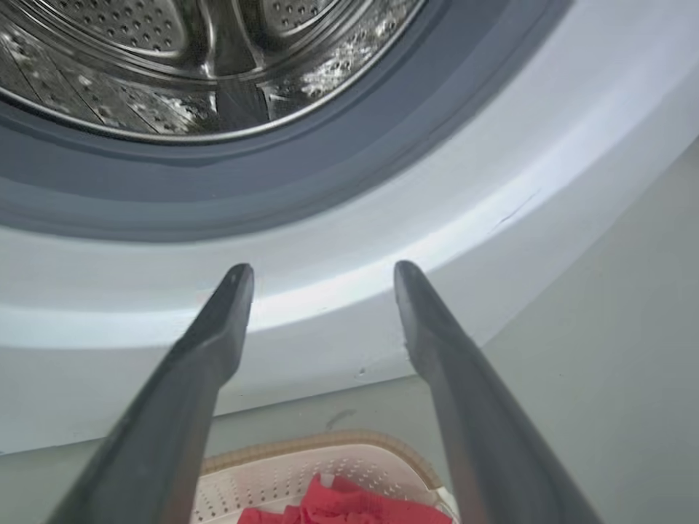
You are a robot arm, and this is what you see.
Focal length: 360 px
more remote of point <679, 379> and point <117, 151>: Point <679, 379>
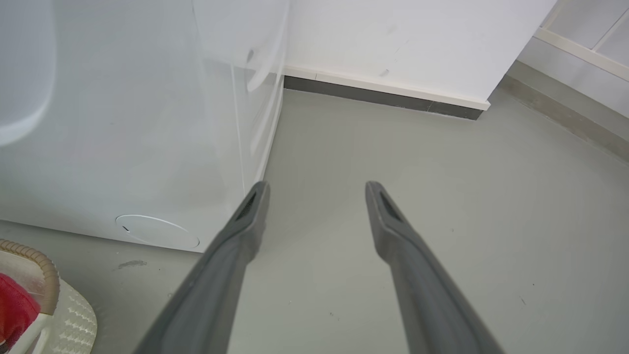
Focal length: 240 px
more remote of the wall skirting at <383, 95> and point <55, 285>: The wall skirting at <383, 95>
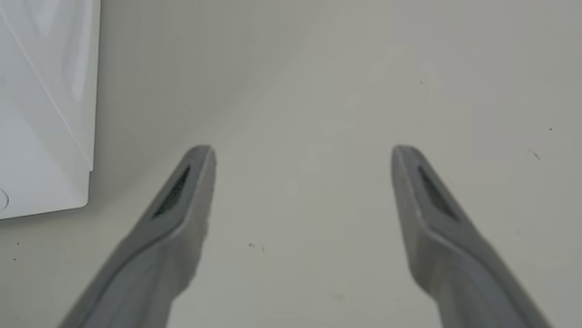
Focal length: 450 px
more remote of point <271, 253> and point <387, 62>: Point <387, 62>
